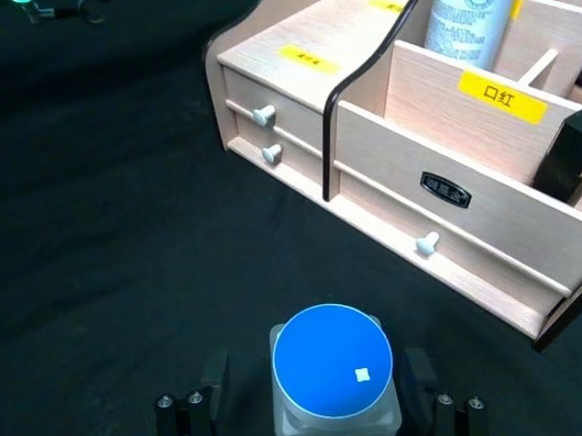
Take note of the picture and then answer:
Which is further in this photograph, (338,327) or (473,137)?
(473,137)

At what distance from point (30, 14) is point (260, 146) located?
208mm

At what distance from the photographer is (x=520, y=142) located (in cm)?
25.2

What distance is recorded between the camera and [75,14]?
375 millimetres

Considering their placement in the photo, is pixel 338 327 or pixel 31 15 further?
pixel 31 15

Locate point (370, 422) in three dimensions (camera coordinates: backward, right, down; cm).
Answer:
(-18.4, 3.4, 8.9)

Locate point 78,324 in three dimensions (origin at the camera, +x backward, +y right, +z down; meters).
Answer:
(-0.272, -0.134, 0.067)

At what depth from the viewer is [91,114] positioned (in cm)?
41.8

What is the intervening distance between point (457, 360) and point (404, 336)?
3.2 cm

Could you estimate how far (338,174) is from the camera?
12.01 inches

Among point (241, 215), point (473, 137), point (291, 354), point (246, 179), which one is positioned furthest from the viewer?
point (246, 179)

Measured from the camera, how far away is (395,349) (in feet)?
0.831

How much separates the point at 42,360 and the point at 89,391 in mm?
39

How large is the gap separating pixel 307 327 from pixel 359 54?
8.01 inches

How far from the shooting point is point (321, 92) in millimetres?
280

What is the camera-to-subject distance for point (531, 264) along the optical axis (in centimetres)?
22.8

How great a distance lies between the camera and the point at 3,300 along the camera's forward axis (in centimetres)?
28.6

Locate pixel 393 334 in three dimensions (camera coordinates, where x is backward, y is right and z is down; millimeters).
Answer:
(-259, 62, 71)

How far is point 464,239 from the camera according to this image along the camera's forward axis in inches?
9.91

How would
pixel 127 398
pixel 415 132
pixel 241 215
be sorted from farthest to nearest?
pixel 241 215, pixel 415 132, pixel 127 398

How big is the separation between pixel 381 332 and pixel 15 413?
0.205 metres

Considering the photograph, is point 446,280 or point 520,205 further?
point 446,280

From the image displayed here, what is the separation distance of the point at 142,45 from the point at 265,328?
38.7 cm
